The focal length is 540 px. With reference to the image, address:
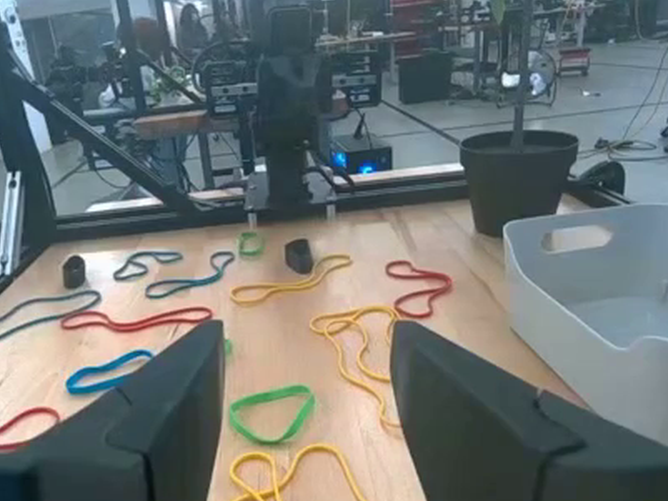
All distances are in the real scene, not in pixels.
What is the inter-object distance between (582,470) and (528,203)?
0.59 m

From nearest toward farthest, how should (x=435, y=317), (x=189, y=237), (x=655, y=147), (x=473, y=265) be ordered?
1. (x=435, y=317)
2. (x=473, y=265)
3. (x=189, y=237)
4. (x=655, y=147)

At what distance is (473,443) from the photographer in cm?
7.7

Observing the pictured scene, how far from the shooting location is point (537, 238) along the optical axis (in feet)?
1.48

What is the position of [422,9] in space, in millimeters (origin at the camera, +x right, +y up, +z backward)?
(618, 1744, -4078)

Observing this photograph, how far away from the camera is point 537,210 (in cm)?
62.4

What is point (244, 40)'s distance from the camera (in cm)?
58.5

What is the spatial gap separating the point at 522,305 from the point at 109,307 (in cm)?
38.6

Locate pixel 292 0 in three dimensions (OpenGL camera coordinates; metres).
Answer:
(-0.048, 0.276, -0.604)

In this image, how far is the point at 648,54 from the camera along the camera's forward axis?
4.69 m

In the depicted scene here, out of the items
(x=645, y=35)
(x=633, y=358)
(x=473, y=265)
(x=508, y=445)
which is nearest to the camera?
(x=508, y=445)

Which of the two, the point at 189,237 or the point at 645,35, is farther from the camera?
the point at 645,35

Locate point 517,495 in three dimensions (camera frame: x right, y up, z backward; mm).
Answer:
(22, -30, -68)

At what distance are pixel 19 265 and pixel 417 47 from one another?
408.7 cm

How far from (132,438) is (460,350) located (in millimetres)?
57

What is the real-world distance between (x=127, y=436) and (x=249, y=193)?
73.5 centimetres

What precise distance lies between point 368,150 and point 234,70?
96.14 inches

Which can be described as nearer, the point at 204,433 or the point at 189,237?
the point at 204,433

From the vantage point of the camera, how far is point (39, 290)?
58.3 cm

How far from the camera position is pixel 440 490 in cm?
8.7

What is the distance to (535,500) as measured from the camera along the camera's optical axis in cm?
6.5

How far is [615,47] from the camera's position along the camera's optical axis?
482.5 centimetres

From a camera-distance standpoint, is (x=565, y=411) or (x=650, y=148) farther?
(x=650, y=148)
